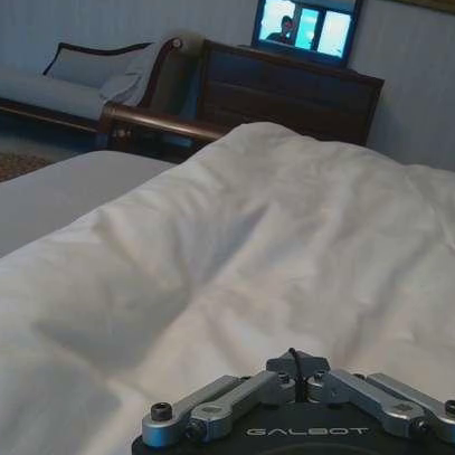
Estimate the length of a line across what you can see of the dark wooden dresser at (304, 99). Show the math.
Real size ~ 111.9 cm
Opposite edges: (201, 80), (374, 112)
Apparent size = sqrt((374 - 201)**2 + (112 - 80)**2) = 176 px
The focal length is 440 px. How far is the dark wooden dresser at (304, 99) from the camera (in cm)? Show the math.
Distance = focal length * real size / apparent size = 440 * 111.9 / 176 = 279.8 cm
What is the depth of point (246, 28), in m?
3.120
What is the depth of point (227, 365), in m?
0.324
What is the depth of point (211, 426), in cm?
13.3
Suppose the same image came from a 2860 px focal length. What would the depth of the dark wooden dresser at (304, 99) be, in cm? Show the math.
Distance = focal length * real size / apparent size = 2860 * 111.9 / 176 = 1818.4 cm
